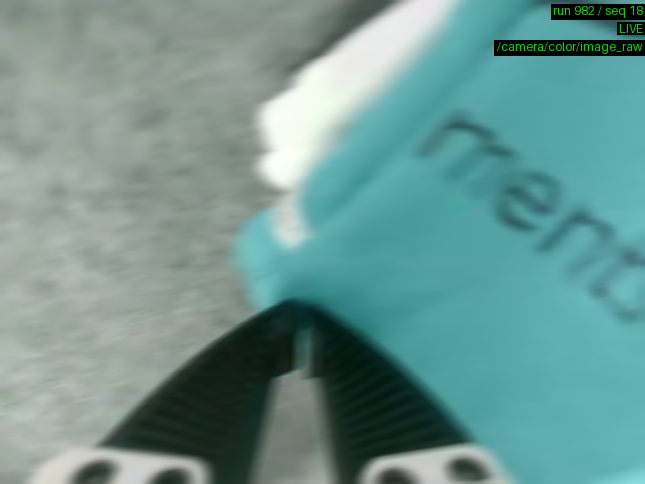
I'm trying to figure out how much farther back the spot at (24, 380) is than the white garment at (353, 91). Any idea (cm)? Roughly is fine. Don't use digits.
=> eleven centimetres
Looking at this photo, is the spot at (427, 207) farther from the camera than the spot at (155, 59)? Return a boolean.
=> false
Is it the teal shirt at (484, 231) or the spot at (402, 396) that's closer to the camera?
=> the spot at (402, 396)
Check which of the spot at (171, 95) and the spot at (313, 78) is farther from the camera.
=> the spot at (171, 95)
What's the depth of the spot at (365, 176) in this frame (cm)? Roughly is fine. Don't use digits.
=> twelve centimetres
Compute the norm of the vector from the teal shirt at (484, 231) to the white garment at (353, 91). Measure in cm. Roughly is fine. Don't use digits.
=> five centimetres
